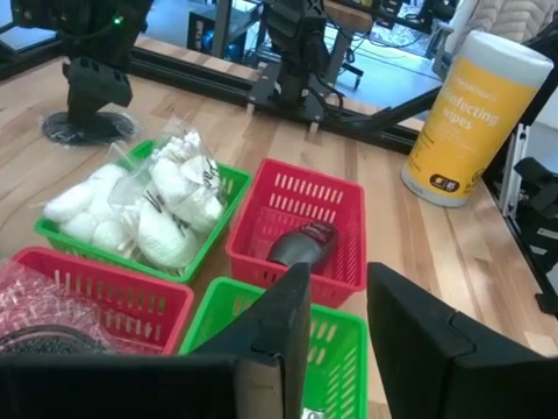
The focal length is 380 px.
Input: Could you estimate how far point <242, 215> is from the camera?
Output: Roughly 321 millimeters.
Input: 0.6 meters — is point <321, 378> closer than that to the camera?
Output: Yes.
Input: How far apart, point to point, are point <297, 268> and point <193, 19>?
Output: Roughly 2479 millimeters in a straight line.
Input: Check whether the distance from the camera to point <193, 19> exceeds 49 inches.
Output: Yes.
